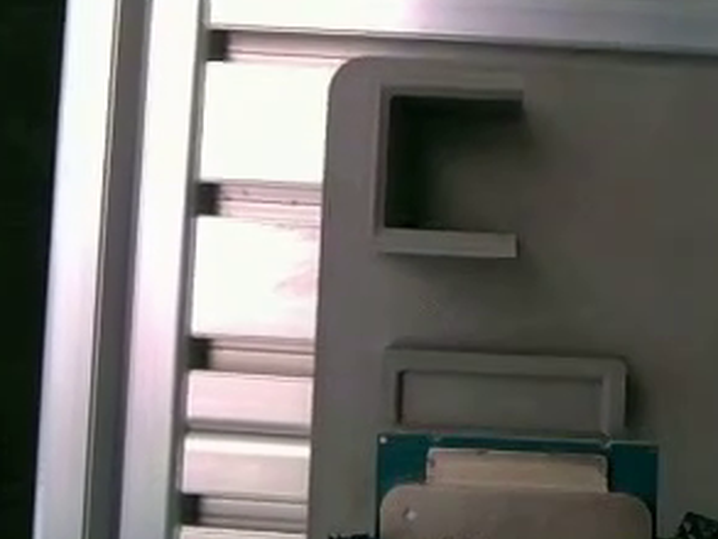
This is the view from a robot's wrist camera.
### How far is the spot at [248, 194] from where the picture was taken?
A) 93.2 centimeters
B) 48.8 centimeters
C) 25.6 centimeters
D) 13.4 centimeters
C

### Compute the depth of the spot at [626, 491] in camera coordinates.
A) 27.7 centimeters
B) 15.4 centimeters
B

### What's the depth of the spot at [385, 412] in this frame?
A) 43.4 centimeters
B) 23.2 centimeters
B

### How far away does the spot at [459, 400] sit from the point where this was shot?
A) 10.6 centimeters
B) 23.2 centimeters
B

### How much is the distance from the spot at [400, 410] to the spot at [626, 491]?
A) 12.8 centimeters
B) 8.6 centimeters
B

